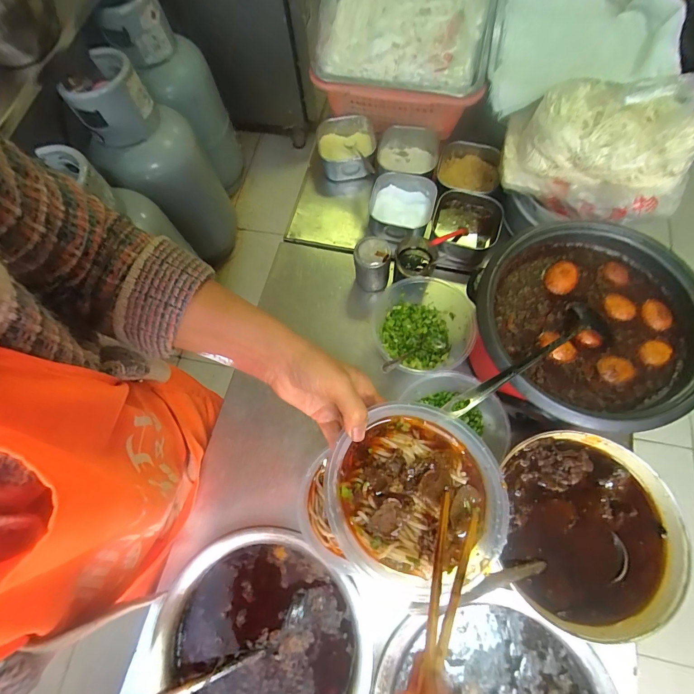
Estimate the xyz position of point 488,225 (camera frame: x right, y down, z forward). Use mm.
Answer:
(236, -204, 595)

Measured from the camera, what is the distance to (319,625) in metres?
0.466

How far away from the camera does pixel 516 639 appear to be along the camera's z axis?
0.431 meters

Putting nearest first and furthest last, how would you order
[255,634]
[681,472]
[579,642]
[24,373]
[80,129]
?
[24,373]
[579,642]
[255,634]
[80,129]
[681,472]

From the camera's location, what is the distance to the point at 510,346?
1.421 feet

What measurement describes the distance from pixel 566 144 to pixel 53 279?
23.82 inches

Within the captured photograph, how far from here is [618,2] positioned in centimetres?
68.9

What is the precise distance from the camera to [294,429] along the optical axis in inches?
20.78

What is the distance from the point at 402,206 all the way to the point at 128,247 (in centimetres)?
45.8

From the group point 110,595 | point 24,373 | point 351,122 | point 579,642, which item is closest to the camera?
point 24,373

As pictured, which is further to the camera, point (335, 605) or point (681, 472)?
point (681, 472)

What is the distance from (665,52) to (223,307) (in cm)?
75.3

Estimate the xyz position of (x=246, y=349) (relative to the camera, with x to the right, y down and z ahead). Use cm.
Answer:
(-9.2, 0.3, 32.7)

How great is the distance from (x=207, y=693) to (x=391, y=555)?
1.232 feet

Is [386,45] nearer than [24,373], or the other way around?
[24,373]

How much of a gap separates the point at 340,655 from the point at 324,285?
1.691 ft

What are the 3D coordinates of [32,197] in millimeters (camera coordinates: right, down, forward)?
(-207, -99, 235)

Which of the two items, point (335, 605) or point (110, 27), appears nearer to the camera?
point (335, 605)

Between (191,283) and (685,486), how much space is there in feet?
4.976

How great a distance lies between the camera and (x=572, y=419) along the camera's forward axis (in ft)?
1.259

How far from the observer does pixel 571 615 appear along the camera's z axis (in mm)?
373

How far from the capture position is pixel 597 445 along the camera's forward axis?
0.417m

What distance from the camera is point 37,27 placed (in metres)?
0.757
